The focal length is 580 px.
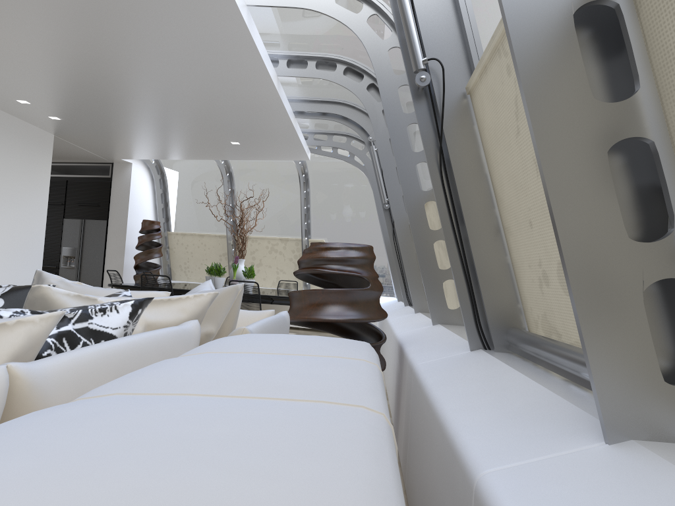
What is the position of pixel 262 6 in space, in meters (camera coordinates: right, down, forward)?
(-0.57, -1.87, 4.43)

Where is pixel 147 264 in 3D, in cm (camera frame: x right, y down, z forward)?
(-350, 21, 1076)

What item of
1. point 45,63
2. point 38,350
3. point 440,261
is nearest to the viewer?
point 38,350

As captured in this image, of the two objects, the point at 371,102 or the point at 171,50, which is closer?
the point at 171,50

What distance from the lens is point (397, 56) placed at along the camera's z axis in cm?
485

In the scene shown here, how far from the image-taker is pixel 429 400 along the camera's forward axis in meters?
2.05

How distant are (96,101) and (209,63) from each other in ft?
7.39

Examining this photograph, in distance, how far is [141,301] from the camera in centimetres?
145

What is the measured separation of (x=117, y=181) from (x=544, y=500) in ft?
36.6

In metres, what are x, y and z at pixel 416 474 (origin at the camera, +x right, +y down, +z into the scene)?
(0.31, 0.87, 2.30)

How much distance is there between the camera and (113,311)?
138cm

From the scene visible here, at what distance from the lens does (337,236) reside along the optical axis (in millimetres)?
10987

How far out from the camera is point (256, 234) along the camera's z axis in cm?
1149

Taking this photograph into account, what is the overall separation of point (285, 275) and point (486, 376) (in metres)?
9.45

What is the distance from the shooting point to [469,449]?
54.0 inches

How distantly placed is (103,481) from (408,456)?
2427mm

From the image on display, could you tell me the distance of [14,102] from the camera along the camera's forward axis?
721cm

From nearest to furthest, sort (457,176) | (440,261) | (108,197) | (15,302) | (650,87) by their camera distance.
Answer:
(650,87) → (15,302) → (457,176) → (440,261) → (108,197)

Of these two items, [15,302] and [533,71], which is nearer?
[533,71]

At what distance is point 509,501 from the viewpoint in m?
1.03

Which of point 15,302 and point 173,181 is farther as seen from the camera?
point 173,181

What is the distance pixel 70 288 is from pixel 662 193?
2153mm

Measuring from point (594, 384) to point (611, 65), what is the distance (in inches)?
27.3
